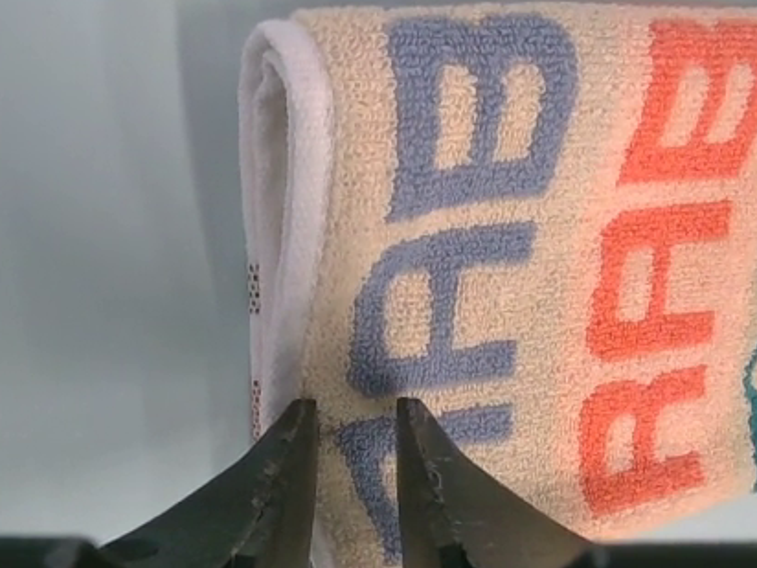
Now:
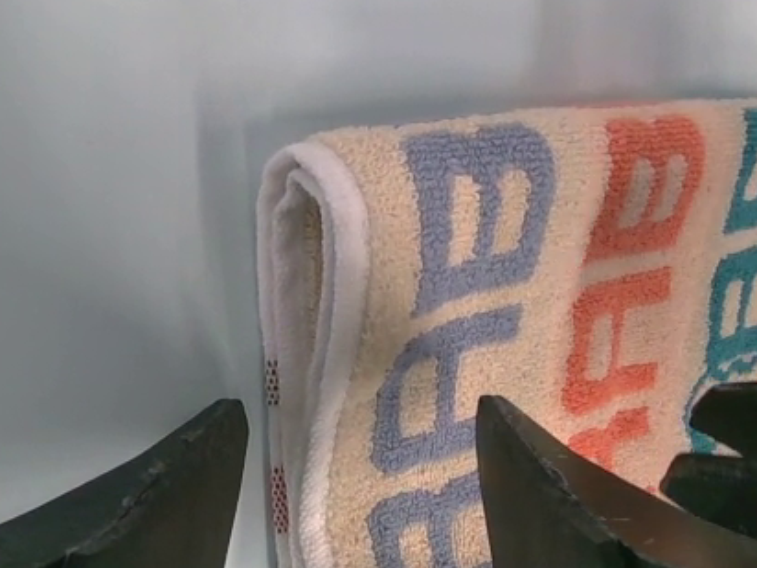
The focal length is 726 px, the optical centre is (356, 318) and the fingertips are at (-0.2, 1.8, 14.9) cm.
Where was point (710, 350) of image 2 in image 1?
out of view
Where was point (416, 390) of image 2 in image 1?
[404, 305]
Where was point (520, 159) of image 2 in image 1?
[533, 52]
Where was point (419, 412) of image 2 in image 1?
[409, 332]
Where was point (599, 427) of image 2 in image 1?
[639, 380]
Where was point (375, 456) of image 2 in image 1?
[353, 374]
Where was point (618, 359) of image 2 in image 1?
[663, 302]
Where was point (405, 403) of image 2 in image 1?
[390, 318]
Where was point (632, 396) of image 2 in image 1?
[679, 347]
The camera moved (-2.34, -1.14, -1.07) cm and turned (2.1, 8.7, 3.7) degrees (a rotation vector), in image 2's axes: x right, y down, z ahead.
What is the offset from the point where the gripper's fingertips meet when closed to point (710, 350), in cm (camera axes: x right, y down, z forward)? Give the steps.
Same point in image 1: out of view, so can't triangulate
Estimated depth ≈ 20.3 cm
Right of the camera = (x − centre x) × depth ÷ focal length = (710 − 356) × 20.3 ÷ 726 = 9.9 cm
Down from the camera = (y − centre y) × depth ÷ focal length = (350 − 318) × 20.3 ÷ 726 = 0.9 cm
From the fingertips = (right, down, depth) − fingertips = (9.9, 0.9, 20.3) − (-0.2, 1.8, 14.9) = (10.1, -0.9, 5.4) cm
Between the fingers? no
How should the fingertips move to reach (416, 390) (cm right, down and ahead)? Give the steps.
Same point in image 1: (404, 305)
Lens distortion: small
Without the rotation = (404, 305) rotated by (-2.1, -8.7, -3.7) degrees = (294, 332)
Shift in x = 294 − 416 = -122 px
Pixels from centre = 294 − 356 = -62 px
Depth = (focal length × move right − pixels from centre × move ahead) ÷ shift = (726 × (-2.34) − (-62) × (-1.07)) ÷ (-122) = (-1698.84 − 66.34) ÷ (-122) = -1765.18 ÷ (-122) = 14.5 cm
Right of the camera = (x − centre x) × depth ÷ focal length = (416 − 356) × 14.5 ÷ 726 = 1.2 cm
Down from the camera = (y − centre y) × depth ÷ focal length = (390 − 318) × 14.5 ÷ 726 = 1.4 cm
From the fingertips = (right, down, depth) − fingertips = (1.2, 1.4, 14.5) − (-0.2, 1.8, 14.9) = (1.4, -0.4, -0.4) cm
Between the fingers? yes
